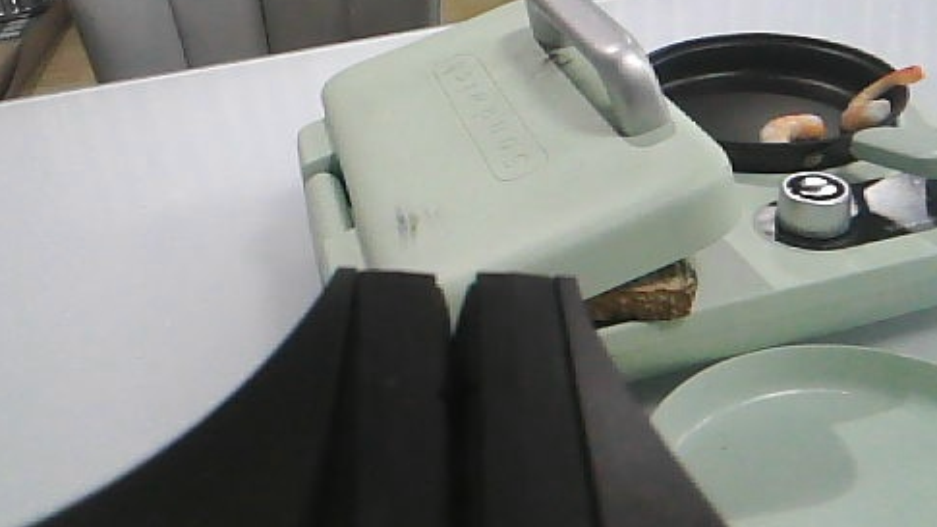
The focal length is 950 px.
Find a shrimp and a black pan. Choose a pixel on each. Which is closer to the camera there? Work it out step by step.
Shrimp: at (789, 128), depth ~ 55.4 cm
Black pan: at (733, 83), depth ~ 63.7 cm
Compare the depths: 55.4 < 63.7
Closer: shrimp
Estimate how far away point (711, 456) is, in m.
0.41
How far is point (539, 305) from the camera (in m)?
0.11
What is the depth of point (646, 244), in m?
0.40
